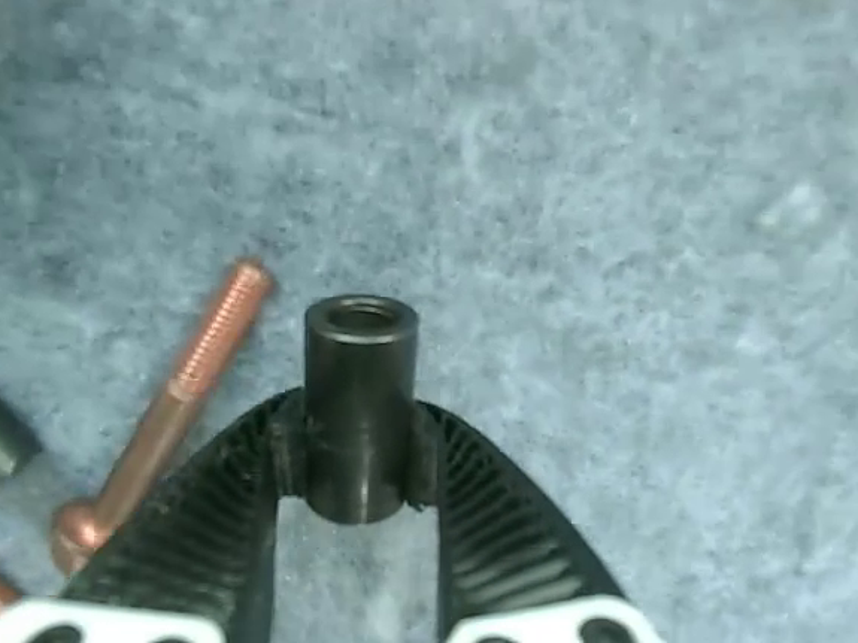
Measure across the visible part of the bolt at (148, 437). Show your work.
Actual size ≈ 7.5 cm
Edge pixels: (57, 565), (268, 272)
Size in pixels = √((268 − 57)² + (565 − 272)²) = 361 px
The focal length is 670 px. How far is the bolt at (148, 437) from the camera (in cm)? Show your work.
Distance from the camera = focal length × actual size / size in pixels = 670 × 7.5 / 361 = 13.9 cm
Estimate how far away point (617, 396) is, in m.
0.140
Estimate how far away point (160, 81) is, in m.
0.131
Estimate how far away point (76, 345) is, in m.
0.142
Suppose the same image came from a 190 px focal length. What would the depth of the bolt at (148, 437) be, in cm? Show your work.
Distance from the camera = focal length × actual size / size in pixels = 190 × 7.5 / 361 = 3.9 cm
